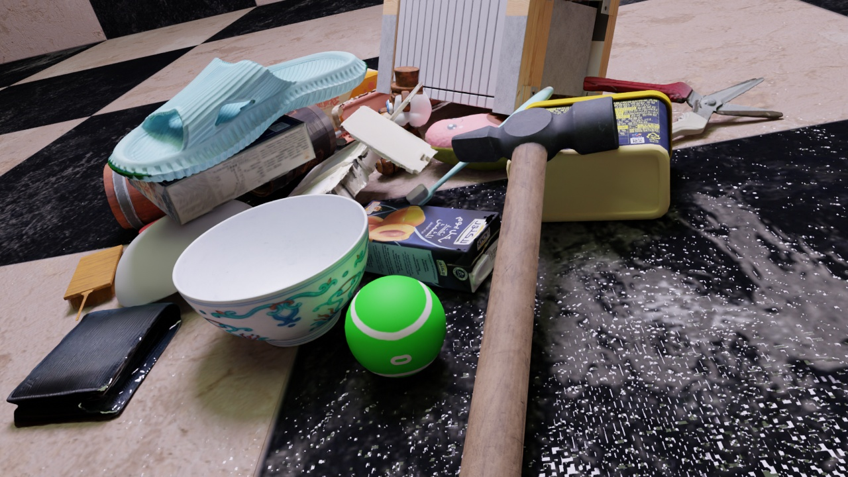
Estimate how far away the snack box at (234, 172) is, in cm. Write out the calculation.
Edges: (152, 203), (310, 138)
True size ≈ 16.7 cm
Apparent size = √((310 - 152)² + (203 - 138)²) = 171 px
Focal length ≈ 610 px
Distance = focal length × true size / apparent size = 610 × 16.7 / 171 = 59.6 cm
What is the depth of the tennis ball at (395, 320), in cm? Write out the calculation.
Edges: (344, 326), (446, 326)
True size ≈ 6.6 cm
Apparent size = 446 - 344 = 102 px
Distance = focal length × true size / apparent size = 610 × 6.6 / 102 = 39.5 cm
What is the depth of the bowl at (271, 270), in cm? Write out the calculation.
Edges: (173, 269), (365, 269)
True size ≈ 14.5 cm
Apparent size = 365 - 173 = 192 px
Distance = focal length × true size / apparent size = 610 × 14.5 / 192 = 46.1 cm
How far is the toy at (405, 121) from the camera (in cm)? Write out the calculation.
Edges: (419, 68), (381, 174)
True size ≈ 12.6 cm
Apparent size = √((419 - 381)² + (174 - 68)²) = 113 px
Distance = focal length × true size / apparent size = 610 × 12.6 / 113 = 68.0 cm
